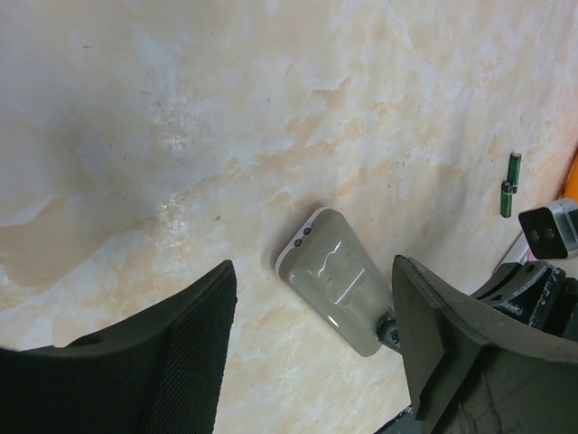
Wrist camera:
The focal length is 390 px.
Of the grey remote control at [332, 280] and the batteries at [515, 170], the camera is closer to the grey remote control.
